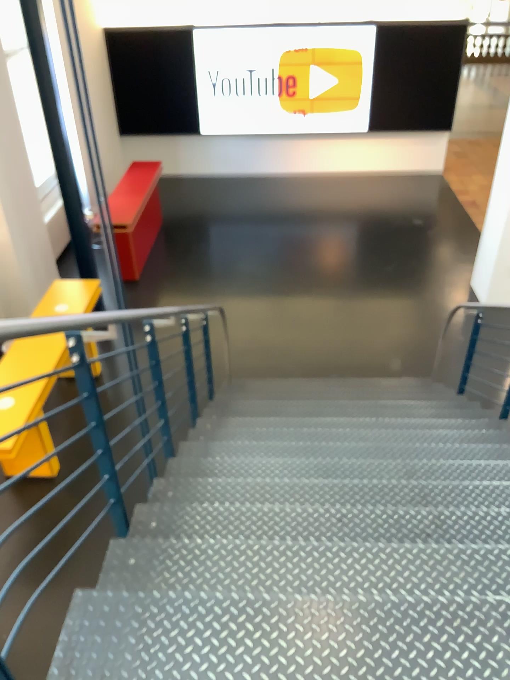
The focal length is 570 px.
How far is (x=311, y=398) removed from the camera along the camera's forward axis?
4.65 m

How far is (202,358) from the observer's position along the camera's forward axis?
4.33m

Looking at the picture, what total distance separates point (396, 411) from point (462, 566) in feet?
7.95

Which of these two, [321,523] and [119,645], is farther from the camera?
[321,523]

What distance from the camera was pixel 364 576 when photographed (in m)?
1.75

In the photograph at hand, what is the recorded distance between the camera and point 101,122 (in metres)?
2.12

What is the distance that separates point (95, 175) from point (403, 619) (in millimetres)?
1814

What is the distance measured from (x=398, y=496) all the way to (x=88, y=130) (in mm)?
1912

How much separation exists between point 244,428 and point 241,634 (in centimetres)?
233

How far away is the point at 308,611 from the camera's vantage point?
5.13ft

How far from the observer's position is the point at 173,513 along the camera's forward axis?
2.30 meters

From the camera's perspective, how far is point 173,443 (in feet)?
11.1

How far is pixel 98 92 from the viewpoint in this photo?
6.88 ft

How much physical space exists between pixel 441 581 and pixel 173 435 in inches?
80.7

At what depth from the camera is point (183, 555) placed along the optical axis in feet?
6.31

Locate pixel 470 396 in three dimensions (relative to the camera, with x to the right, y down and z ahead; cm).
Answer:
(178, 52, 472)

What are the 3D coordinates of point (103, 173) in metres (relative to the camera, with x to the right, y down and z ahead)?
(-0.57, -0.61, 2.20)

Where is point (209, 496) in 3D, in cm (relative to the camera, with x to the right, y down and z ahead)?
(-19, 70, 246)

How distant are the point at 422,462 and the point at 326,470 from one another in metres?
0.51
